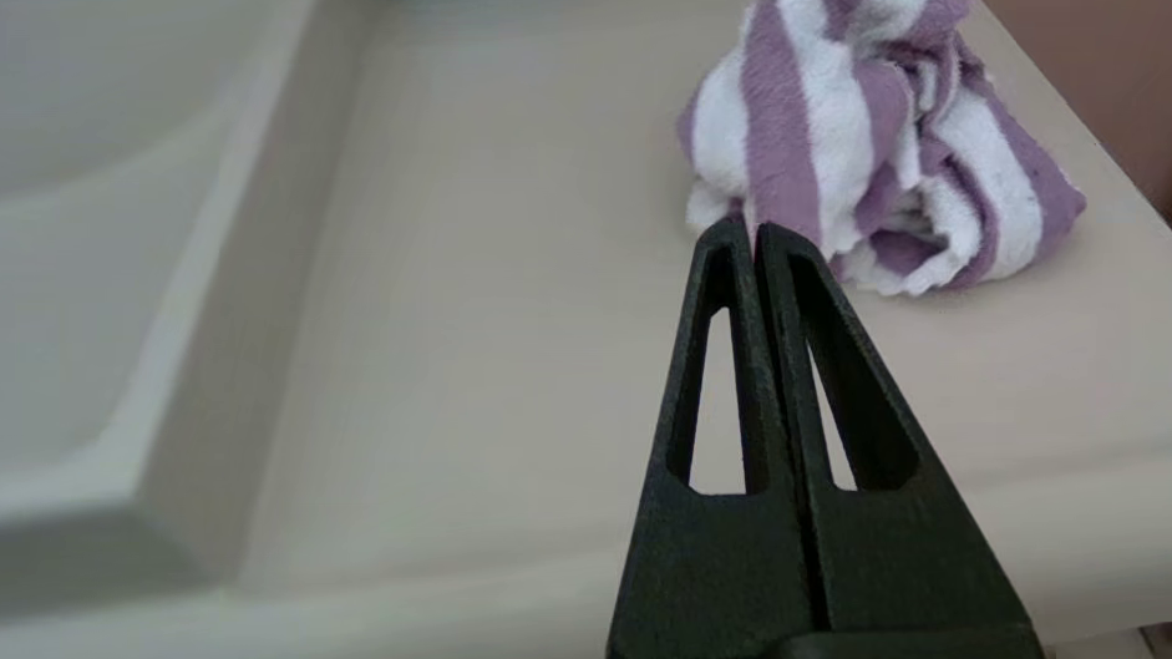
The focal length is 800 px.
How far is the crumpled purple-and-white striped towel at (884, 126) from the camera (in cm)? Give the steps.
Physical size ≈ 14.9 cm
Opposite edges: (713, 68), (1084, 195)
Apparent size = √((1084 − 713)² + (195 − 68)²) = 392 px
Depth = focal length × physical size / apparent size = 800 × 14.9 / 392 = 30.4 cm
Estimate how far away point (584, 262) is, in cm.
32.3
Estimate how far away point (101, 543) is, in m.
0.212
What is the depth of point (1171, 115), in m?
0.635
